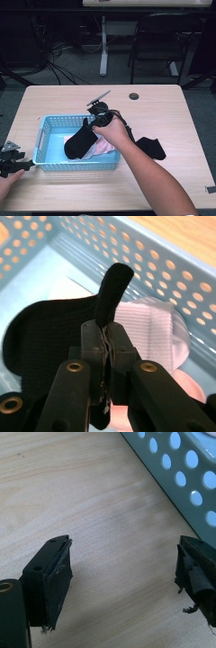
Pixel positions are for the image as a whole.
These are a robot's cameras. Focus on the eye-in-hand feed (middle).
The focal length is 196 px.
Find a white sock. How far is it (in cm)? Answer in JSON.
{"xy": [149, 327], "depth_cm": 17.6}
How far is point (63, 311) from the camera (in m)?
0.194
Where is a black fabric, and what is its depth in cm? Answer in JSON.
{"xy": [46, 333], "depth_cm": 18.8}
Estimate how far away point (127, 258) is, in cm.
19.0
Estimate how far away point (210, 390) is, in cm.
17.9
